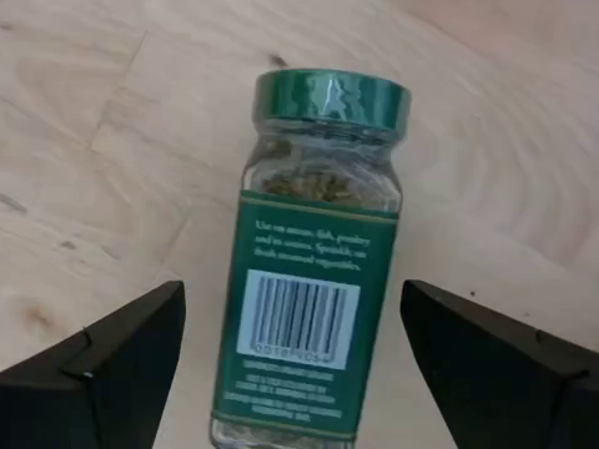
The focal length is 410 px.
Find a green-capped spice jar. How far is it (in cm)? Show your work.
Location: (316, 255)
Edges: (232, 253), (388, 273)
Apparent size = √((388 − 232)² + (273 − 253)²) = 157 px
Physical size ≈ 4.0 cm
Depth = focal length × physical size / apparent size = 410 × 4.0 / 157 = 10.4 cm
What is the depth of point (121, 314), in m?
0.083
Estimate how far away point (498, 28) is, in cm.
14.1
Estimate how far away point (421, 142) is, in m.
0.147
